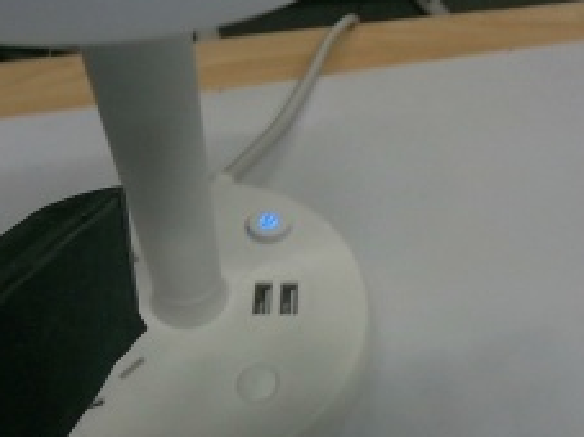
Give the pixel coordinates of the stem. -> 158,188
Depth estimate for the lit blue button, please. Report lengths in mm. No need to be exact. -> 207 mm
between pixel 212,320 and pixel 412,294 which is further from camera -> Pixel 412,294
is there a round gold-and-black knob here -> No
how far away is pixel 490,134 from the camera in this shot
Report lengths in mm. No need to be exact. -> 298 mm
